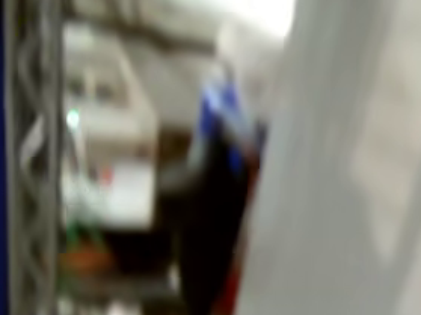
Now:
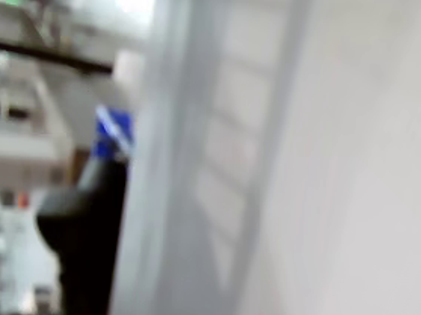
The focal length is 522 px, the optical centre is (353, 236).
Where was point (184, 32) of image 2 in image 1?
[340, 8]
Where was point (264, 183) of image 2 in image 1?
out of view
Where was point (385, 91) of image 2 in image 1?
out of view
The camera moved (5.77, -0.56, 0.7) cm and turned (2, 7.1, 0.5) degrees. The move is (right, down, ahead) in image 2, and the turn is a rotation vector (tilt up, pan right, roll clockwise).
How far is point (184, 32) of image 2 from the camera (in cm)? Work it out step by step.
Match in image 1: (340, 8)
Lens distortion: small
With the camera's turn undone = (340, 8) rotated by (-2, -7.1, -0.5) degrees = (273, 27)
Parallax in x = 273 - 184 = 89 px
Pixels from centre = 273 - 353 = -80 px
Depth = (focal length * move right - pixels from centre * move ahead) / parallax = (522 * 5.77 - (-80) * 0.7) / 89 = (3011.94 - (-56)) / 89 = 3067.94 / 89 = 34.5 cm
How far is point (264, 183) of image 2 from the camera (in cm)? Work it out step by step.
Match in image 1: out of view, so can't triangulate
Depth ~ 26.5 cm
